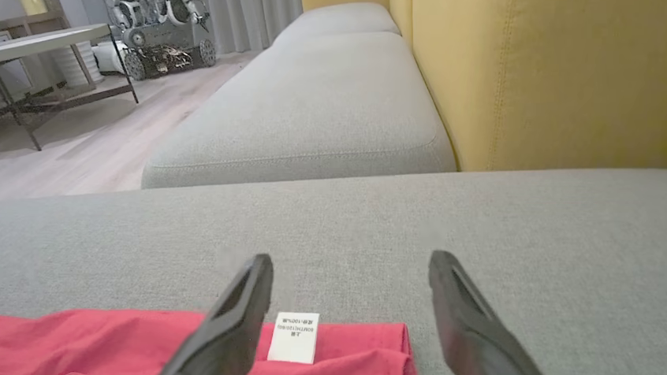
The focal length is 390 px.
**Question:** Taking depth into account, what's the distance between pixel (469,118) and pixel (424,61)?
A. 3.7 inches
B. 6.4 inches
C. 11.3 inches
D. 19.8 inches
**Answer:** D. 19.8 inches

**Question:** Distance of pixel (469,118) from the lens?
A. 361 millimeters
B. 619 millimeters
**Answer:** B. 619 millimeters

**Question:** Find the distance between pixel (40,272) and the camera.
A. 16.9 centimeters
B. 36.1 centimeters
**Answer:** B. 36.1 centimeters

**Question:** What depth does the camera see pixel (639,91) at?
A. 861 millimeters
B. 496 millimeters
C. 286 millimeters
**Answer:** B. 496 millimeters

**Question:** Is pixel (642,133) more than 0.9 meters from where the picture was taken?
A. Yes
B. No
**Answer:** B. No

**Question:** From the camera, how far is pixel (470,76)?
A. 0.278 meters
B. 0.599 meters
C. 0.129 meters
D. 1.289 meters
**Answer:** B. 0.599 meters

